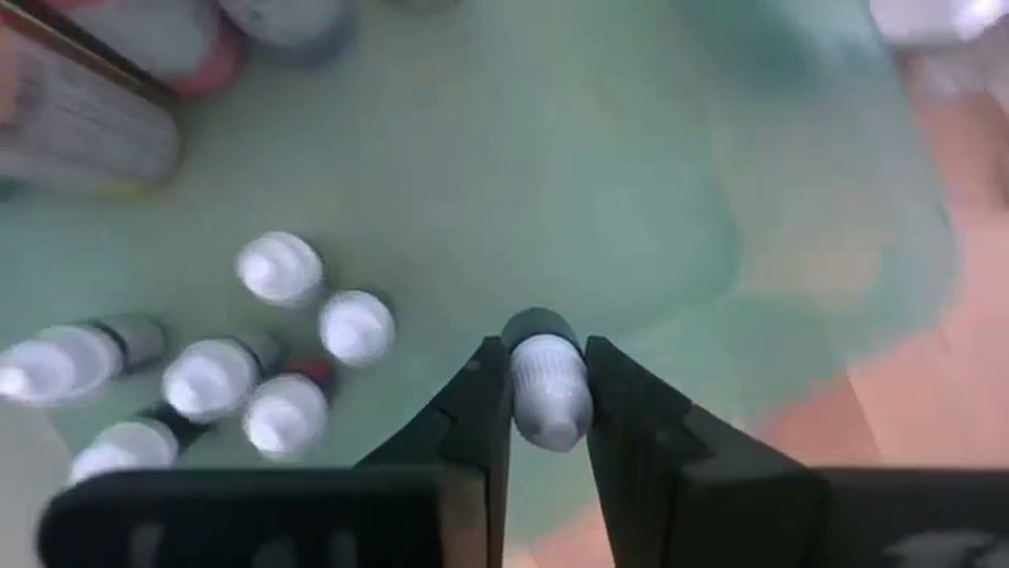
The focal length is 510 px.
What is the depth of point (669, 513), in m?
0.062
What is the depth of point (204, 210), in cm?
16.0
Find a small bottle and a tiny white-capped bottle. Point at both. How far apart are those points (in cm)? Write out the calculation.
Small bottle: pixel (57, 365), depth ≈ 11.7 cm
Tiny white-capped bottle: pixel (355, 317), depth ≈ 13.7 cm
Difference in the image plane ≈ 6.4 cm
Depth difference = 13.7 - 11.7 = 2.0 cm
Straight-line distance = sqrt(difference in the image plane^2 + depth difference^2) = sqrt(6.4^2 + 2.0^2) = 6.7 cm
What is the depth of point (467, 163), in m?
0.171
